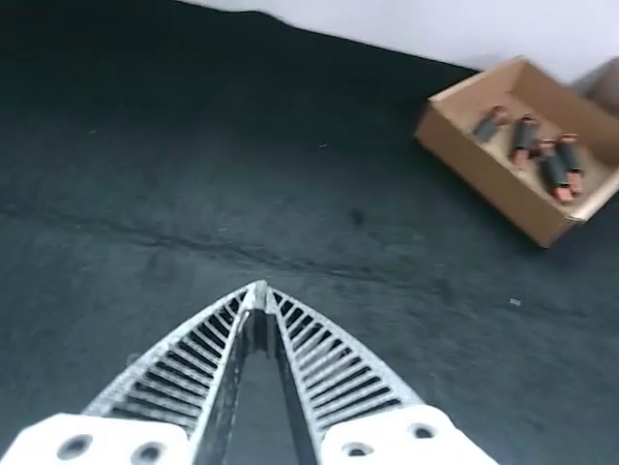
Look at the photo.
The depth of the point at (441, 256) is 32.4 centimeters.
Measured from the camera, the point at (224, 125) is 35.1 centimeters away.
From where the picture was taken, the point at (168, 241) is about 27.8 centimeters away.
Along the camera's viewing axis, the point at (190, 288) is 26.4 centimeters out.
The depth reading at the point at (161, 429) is 7.4 centimeters.
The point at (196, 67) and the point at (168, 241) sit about 18.2 centimeters from each other.
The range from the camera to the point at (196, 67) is 38.4 centimeters.
